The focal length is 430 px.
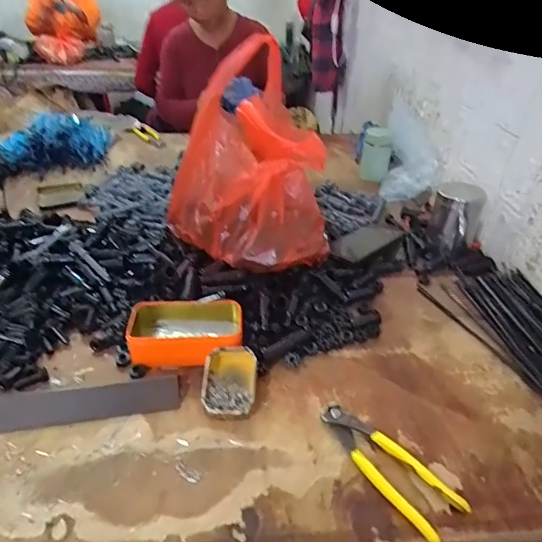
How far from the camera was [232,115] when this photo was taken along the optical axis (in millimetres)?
583

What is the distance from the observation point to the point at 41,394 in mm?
514

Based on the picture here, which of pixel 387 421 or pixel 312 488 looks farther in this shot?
pixel 387 421

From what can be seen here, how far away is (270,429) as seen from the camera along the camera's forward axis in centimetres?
49.3

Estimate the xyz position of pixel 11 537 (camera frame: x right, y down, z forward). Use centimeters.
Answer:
(-23.5, 24.2, 39.4)

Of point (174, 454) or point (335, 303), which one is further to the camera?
point (335, 303)

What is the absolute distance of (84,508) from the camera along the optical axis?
42.1cm

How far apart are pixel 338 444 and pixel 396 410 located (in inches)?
3.32

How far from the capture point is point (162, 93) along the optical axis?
142.9 centimetres

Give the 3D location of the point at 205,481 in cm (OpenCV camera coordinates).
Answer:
(-6.7, 21.6, 44.5)

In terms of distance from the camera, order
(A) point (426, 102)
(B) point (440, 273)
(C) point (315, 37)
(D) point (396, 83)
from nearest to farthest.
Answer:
(B) point (440, 273)
(A) point (426, 102)
(D) point (396, 83)
(C) point (315, 37)

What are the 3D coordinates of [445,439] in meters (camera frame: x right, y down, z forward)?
(0.193, 0.186, 0.481)

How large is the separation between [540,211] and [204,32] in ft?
3.605

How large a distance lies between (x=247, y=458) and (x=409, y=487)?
16.7 cm

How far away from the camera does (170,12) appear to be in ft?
5.024

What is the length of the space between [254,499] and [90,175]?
2.876 ft

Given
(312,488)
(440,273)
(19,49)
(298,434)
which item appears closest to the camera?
(312,488)

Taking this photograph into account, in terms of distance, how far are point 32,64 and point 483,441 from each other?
8.076 feet

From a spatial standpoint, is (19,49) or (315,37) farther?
(19,49)

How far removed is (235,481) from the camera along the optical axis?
0.443 m

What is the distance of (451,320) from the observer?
0.637 meters

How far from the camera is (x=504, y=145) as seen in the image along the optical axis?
72.2 centimetres

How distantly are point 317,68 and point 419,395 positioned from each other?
4.465 ft
